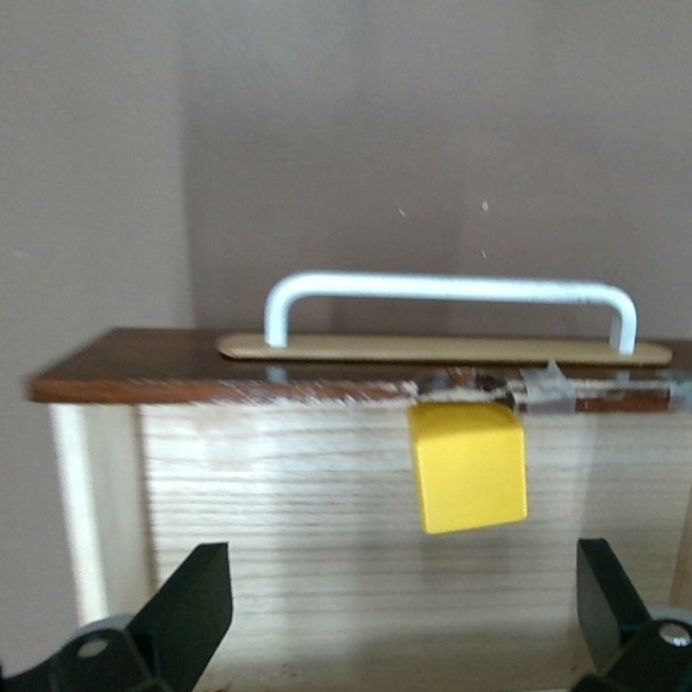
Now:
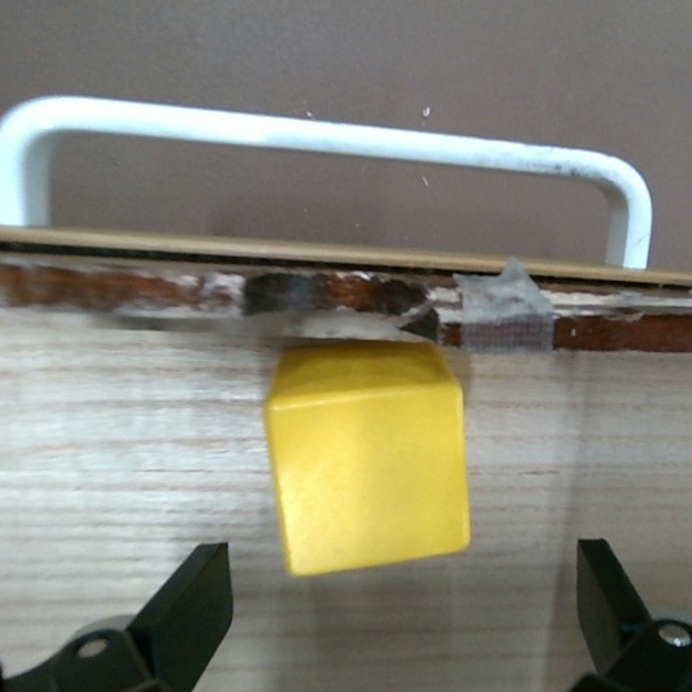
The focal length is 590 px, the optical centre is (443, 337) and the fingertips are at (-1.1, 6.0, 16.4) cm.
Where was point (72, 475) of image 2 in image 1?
[279, 474]
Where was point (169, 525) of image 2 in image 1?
[335, 504]
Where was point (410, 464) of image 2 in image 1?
[494, 471]
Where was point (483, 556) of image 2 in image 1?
[530, 523]
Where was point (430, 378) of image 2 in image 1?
[504, 422]
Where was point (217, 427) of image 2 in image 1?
[366, 444]
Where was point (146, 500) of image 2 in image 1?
[322, 488]
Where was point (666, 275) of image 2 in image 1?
[644, 357]
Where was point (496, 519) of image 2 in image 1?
[540, 500]
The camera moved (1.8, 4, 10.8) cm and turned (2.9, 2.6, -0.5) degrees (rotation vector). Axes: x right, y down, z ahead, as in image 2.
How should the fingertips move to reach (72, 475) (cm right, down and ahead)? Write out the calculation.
In image 1: (279, 474)
Lens distortion: small
Without the rotation = (279, 474) rotated by (-2.9, -2.6, 0.5) degrees = (246, 506)
Shift in x = 246 - 72 = 174 px
Pixels from centre = 246 - 443 = -197 px
Depth = (focal length * move right - pixels from centre * move ahead) / shift = (590 * 1.8 - (-197) * 10.8) / 174 = (1062 - (-2127.6)) / 174 = 3189.6 / 174 = 18.3 cm
Right of the camera ~ -11.7 cm
Down from the camera ~ 4.3 cm
Offset = (right, down, depth) - fingertips = (-11.7, 4.3, 18.3) - (-1.1, 6.0, 16.4) = (-10.6, -1.7, 1.9) cm
If I closed now, would that point be between the fingertips? no
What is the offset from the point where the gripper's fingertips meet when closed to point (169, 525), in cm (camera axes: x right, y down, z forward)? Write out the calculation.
In image 1: (335, 504)
Lens distortion: small
Without the rotation = (335, 504) rotated by (-2.9, -2.6, 0.5) degrees = (303, 537)
Shift in x = 303 - 169 = 134 px
Pixels from centre = 303 - 443 = -140 px
Depth = (focal length * move right - pixels from centre * move ahead) / shift = (590 * 1.8 - (-140) * 10.8) / 134 = (1062 - (-1512)) / 134 = 2574 / 134 = 19.2 cm
Right of the camera = (x - centre x) * depth / focal length = (169 - 443) * 19.2 / 590 = -8.9 cm
Down from the camera = (y - centre y) * depth / focal length = (525 - 337) * 19.2 / 590 = 6.1 cm
Offset = (right, down, depth) - fingertips = (-8.9, 6.1, 19.2) - (-1.1, 6.0, 16.4) = (-7.8, 0.1, 2.8) cm
If I closed now, would that point be between the fingertips? no
